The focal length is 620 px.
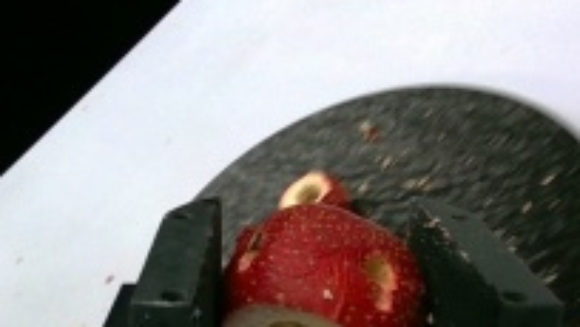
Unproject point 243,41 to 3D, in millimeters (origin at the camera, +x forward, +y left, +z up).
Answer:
(499, 38, 97)

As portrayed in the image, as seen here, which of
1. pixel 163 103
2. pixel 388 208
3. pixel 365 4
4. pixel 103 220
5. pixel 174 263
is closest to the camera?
pixel 174 263

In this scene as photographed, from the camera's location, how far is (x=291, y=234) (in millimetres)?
88

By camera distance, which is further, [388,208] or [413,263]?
[388,208]

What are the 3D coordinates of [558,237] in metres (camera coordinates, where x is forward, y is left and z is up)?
(0.212, -0.091, -0.025)

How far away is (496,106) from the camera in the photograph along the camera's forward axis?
26.7 cm

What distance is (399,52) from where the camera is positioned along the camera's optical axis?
14.77 inches

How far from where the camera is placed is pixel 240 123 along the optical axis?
40.9cm

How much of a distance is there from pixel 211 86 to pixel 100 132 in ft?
0.368

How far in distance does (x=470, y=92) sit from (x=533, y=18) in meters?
0.085

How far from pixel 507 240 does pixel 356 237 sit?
0.157 meters

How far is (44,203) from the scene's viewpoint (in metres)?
0.472

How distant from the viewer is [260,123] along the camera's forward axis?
397 millimetres

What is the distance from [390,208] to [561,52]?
118mm

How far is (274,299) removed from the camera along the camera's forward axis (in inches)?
3.33

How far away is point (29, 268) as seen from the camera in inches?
16.20

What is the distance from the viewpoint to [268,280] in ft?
0.280

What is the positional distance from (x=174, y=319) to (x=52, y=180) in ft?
1.506

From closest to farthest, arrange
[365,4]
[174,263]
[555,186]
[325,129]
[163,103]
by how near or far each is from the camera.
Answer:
1. [174,263]
2. [555,186]
3. [325,129]
4. [365,4]
5. [163,103]

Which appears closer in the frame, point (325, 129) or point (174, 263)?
point (174, 263)

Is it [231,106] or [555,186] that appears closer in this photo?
[555,186]

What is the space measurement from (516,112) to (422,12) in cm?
15.4

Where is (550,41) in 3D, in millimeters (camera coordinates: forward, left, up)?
(315, -128, 60)
